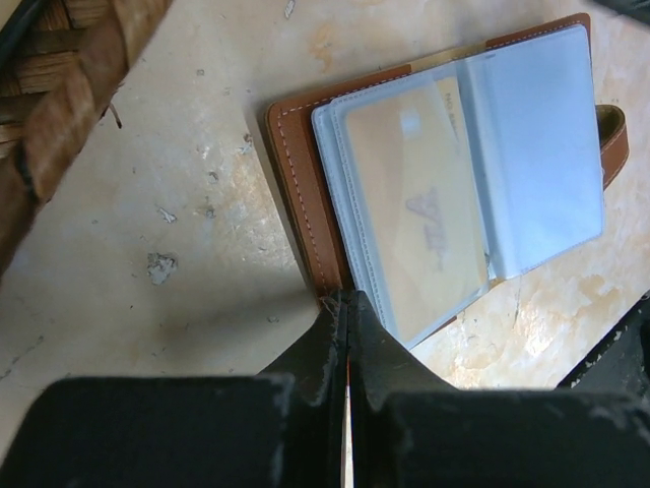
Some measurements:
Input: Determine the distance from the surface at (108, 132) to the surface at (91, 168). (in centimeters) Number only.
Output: 1.0
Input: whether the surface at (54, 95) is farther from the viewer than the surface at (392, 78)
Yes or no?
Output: no
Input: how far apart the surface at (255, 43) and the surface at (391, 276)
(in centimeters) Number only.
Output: 8.7
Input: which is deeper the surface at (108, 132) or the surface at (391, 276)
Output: surface at (391, 276)
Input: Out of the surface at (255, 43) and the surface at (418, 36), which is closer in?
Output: surface at (255, 43)
